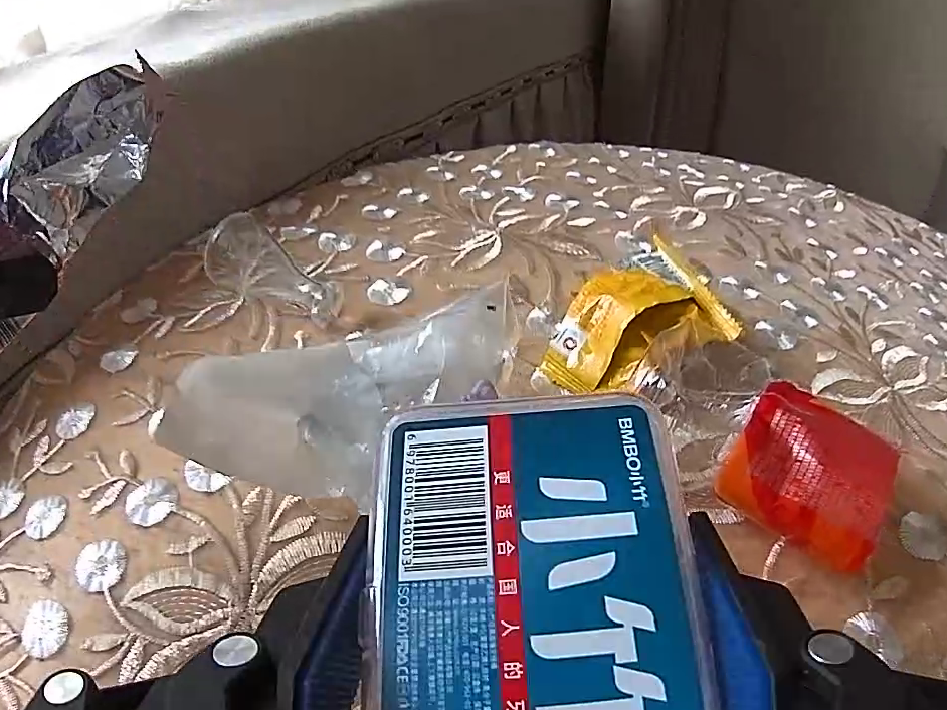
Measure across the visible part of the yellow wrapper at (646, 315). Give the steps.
True span ≈ 8.4 cm
Edge pixels: (542, 375), (704, 283)
Apparent span = √((704 - 542)² + (375 - 283)²) = 186 px
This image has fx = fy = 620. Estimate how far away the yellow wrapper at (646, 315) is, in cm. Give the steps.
Depth = focal length · true span / apparent span = 620 · 8.4 / 186 = 28.0 cm
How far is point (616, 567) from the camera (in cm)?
9.4
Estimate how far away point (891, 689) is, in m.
0.06
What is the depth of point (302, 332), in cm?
29.6
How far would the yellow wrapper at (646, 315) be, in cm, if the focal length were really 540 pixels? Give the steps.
Depth = focal length · true span / apparent span = 540 · 8.4 / 186 = 24.4 cm
